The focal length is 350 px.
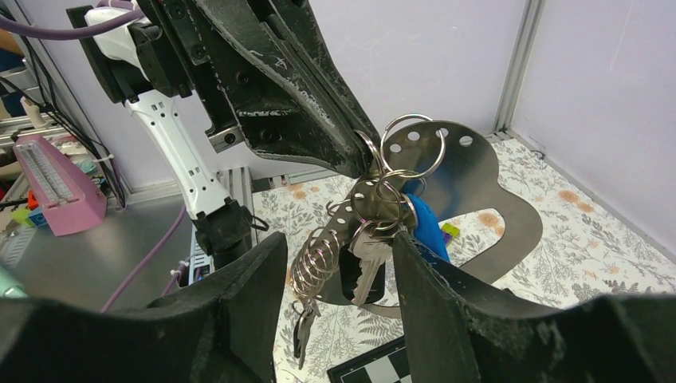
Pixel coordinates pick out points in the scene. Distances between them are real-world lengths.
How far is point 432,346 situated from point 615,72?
0.81 meters

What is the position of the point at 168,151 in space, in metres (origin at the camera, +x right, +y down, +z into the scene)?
(-0.251, -0.064, 0.498)

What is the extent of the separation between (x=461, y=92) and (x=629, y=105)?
35.8 cm

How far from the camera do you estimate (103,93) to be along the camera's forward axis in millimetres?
681

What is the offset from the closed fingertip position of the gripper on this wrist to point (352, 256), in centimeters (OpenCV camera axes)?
(0.6, 0.9, 0.7)

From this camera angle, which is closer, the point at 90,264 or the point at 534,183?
the point at 90,264

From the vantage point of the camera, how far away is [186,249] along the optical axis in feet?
2.23

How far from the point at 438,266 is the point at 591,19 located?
0.83 meters

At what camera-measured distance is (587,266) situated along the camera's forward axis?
0.60m

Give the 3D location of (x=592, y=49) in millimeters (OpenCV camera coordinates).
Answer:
(509, -296, 690)

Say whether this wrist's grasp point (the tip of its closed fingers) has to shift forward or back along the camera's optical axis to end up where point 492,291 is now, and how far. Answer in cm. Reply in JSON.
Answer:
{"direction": "back", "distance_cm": 6.7}

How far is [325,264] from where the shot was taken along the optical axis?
159mm

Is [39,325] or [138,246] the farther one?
[138,246]

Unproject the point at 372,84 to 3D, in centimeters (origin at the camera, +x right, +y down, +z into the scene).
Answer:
(7.5, -26.6, 82.2)

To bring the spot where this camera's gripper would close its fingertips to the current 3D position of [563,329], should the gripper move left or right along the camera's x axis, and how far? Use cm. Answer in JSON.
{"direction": "right", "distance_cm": 2.7}

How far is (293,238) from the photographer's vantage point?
0.69 m

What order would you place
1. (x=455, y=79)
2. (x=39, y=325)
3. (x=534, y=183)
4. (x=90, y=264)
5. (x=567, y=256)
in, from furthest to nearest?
(x=455, y=79)
(x=534, y=183)
(x=90, y=264)
(x=567, y=256)
(x=39, y=325)

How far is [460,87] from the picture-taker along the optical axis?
891 millimetres

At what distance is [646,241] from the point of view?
2.092 ft

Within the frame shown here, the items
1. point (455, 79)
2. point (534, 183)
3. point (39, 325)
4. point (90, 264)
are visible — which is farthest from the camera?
point (455, 79)

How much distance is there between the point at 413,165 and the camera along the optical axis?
0.14m

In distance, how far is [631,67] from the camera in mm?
626

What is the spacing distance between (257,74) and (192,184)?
396 mm

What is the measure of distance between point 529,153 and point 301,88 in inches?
34.78

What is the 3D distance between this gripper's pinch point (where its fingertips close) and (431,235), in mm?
39

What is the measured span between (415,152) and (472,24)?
79.9cm

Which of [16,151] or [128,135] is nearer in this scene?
[16,151]
